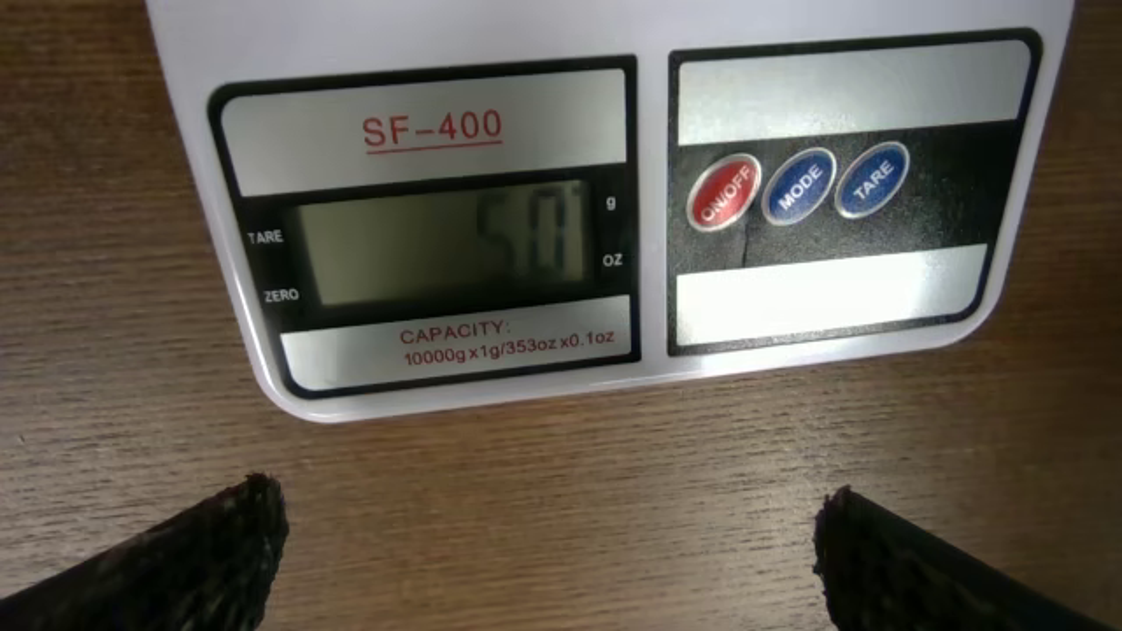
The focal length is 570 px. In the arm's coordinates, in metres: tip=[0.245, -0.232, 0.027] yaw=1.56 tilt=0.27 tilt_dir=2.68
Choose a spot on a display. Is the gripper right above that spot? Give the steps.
Display: pixel (493, 239)
Spot straight below the gripper: (538, 428)
Offset right in the picture ~ -0.009 m
Offset up in the picture ~ 0.046 m
Picture right, in the arm's axes = (cos(yaw), sin(yaw)) = (cos(1.56), sin(1.56)) = (0.011, 1.000)
Picture up, in the arm's axes = (-sin(yaw), cos(yaw)) = (-1.000, 0.011)
Move = offset right * picture right + offset up * picture up = -0.009 * (0.011, 1.000) + 0.046 * (-1.000, 0.011) = (-0.046, -0.008) m
Goal = tip + move = (0.245, -0.232) + (-0.046, -0.008) = (0.199, -0.240) m
Distance to move = sqrt((-0.046)**2 + (-0.008)**2) = 0.047 m
Lined up (within 0.02 m)? 0.047 >= 0.02, so no
